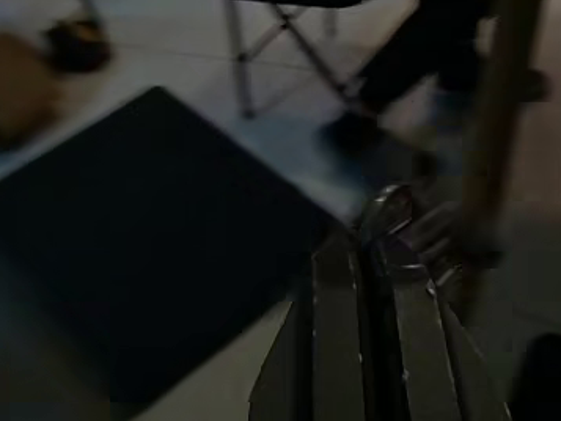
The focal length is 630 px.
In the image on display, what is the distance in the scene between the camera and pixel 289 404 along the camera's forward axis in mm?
76

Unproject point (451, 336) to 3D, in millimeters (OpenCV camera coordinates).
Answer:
(22, 16, 82)

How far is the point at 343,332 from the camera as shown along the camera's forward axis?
0.083 metres

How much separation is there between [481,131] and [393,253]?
27.54 inches

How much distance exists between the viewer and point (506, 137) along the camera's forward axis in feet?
2.444

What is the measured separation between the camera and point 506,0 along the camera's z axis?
62.7 cm

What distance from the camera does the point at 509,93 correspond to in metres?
0.700

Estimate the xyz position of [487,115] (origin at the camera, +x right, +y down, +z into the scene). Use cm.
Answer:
(24.7, -11.3, 73.3)

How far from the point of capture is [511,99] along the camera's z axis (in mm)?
707

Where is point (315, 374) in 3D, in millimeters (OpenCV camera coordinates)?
(4, 20, 77)

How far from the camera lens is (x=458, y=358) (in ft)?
0.258

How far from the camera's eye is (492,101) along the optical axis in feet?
2.350

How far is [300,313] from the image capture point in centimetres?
8.9
